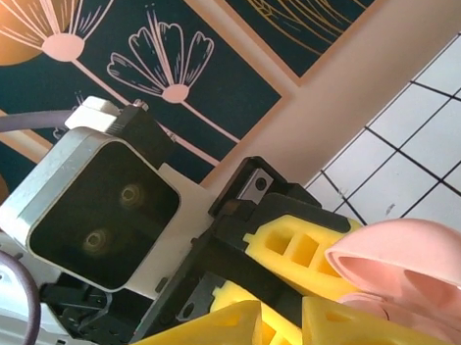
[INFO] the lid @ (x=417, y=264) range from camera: 8 centimetres.
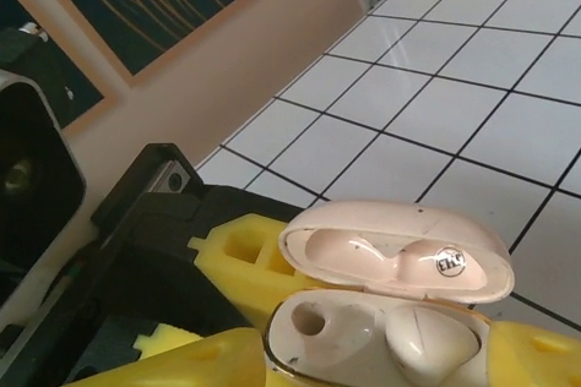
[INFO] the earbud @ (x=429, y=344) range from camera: 10 centimetres.
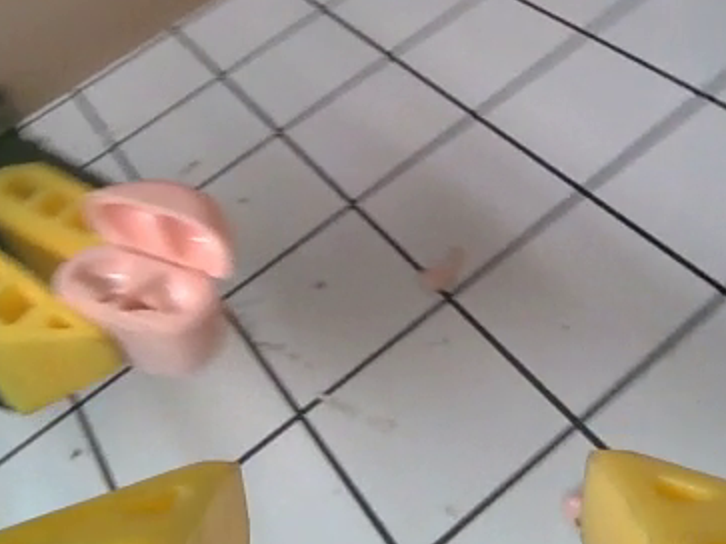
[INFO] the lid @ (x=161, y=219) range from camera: 21 centimetres.
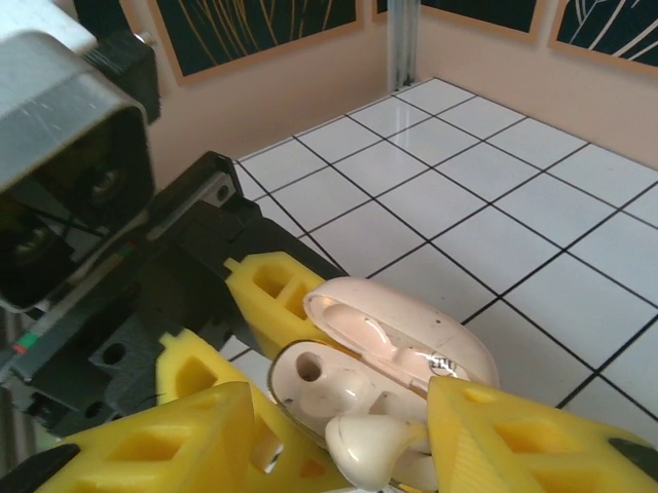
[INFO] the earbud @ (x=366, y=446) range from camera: 8 centimetres.
